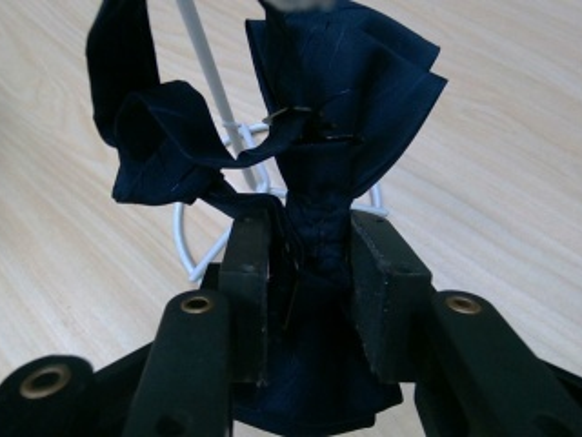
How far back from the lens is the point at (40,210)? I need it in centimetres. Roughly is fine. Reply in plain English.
Measured from the camera, the point at (40,210) is 28 cm away.
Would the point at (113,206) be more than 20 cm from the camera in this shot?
Yes.
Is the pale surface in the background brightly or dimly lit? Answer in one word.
Brightly
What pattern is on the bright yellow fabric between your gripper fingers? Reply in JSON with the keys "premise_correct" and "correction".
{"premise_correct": false, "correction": "The fabric between the gripper fingers is dark navy blue, not bright yellow."}
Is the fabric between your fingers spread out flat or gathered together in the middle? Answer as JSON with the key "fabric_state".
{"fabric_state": "gathered together in the middle"}
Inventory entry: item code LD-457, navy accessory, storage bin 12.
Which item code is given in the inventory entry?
The item code in the entry is LD-457.
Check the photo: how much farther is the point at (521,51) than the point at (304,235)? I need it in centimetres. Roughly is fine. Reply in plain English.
Taking the point at (304,235) as the reference, the point at (521,51) is farther away by 20 cm.
